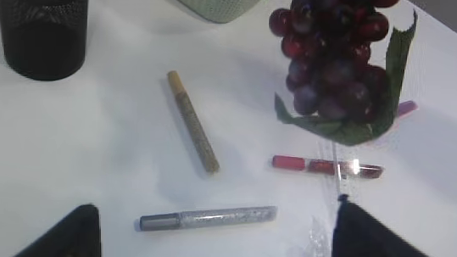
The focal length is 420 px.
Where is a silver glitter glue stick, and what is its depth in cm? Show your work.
Location: (186, 220)
Opposite edges: (140, 223), (276, 213)
Size in pixels = √((276 − 140)² + (223 − 213)²) = 136 px
Real size ≈ 12.8 cm
Distance = focal length × real size / size in pixels = 420 × 12.8 / 136 = 39.5 cm
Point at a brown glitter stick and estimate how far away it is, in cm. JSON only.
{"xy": [184, 103], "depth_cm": 44.2}
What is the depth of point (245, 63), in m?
0.522
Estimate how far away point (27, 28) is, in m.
0.372
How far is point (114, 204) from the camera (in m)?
0.369
